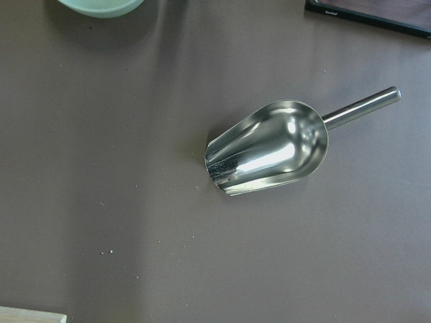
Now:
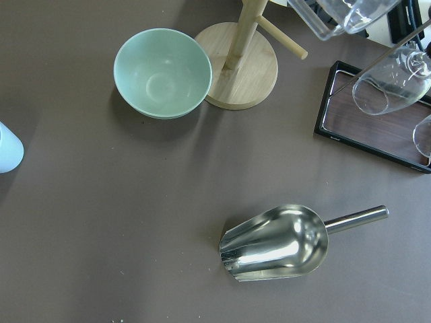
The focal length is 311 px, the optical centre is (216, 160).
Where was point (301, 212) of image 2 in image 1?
[294, 110]
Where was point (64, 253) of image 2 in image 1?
[34, 191]
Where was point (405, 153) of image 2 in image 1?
[421, 20]
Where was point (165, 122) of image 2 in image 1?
[117, 23]
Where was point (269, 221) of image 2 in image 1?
[259, 123]
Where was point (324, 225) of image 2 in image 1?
[322, 120]
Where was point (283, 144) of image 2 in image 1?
[267, 30]
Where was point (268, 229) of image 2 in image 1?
[258, 133]
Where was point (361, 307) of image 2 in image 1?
[370, 204]
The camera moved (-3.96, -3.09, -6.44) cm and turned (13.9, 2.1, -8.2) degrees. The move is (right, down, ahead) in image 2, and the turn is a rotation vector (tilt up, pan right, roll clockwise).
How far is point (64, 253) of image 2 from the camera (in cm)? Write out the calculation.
Match in image 1: (34, 191)
Lens distortion: small
Corrected for the turn = (34, 191) rotated by (-13.9, -2.1, 8.2) degrees = (1, 242)
Parallax in x = 1 - 64 = -63 px
Pixels from centre = 1 - 216 = -215 px
Depth = (focal length * move right - pixels from centre * move ahead) / parallax = (311 * (-3.96) - (-215) * (-6.44)) / (-63) = (-1231.56 - 1384.6) / (-63) = -2616.16 / (-63) = 41.5 cm
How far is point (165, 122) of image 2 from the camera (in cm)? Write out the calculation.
Match in image 1: (117, 23)
Lens distortion: small
Corrected for the turn = (117, 23) rotated by (-13.9, -2.1, 8.2) degrees = (127, 92)
Parallax in x = 127 - 165 = -38 px
Pixels from centre = 127 - 216 = -89 px
Depth = (focal length * move right - pixels from centre * move ahead) / parallax = (311 * (-3.96) - (-89) * (-6.44)) / (-38) = (-1231.56 - 573.16) / (-38) = -1804.72 / (-38) = 47.5 cm
